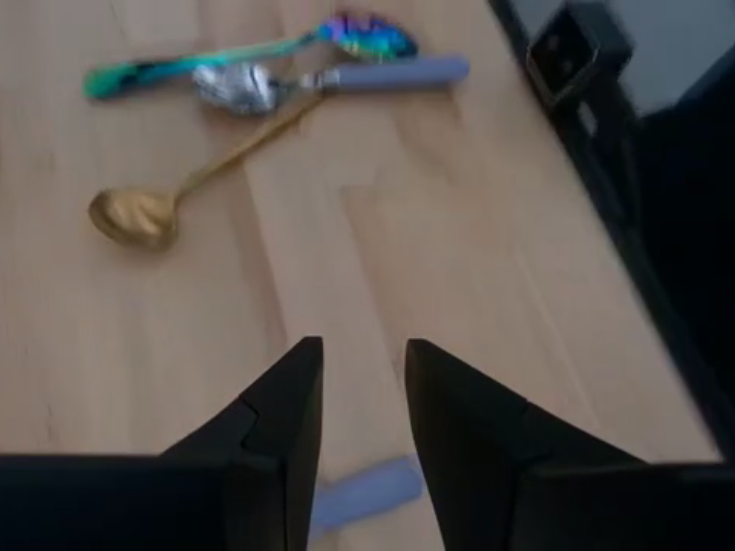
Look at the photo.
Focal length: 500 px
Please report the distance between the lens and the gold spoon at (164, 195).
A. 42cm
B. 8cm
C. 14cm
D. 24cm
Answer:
D
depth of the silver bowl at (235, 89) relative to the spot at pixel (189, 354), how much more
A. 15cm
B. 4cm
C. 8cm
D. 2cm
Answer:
B
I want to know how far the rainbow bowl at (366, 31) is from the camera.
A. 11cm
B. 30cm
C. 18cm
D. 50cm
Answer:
B
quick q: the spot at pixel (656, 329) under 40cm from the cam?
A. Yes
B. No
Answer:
A
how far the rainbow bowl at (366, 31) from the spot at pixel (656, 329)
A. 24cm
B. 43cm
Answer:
A
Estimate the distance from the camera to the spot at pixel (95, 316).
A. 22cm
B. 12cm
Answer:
A
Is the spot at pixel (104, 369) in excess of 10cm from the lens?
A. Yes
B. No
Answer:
A
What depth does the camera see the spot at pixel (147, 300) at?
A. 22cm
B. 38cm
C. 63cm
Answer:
A
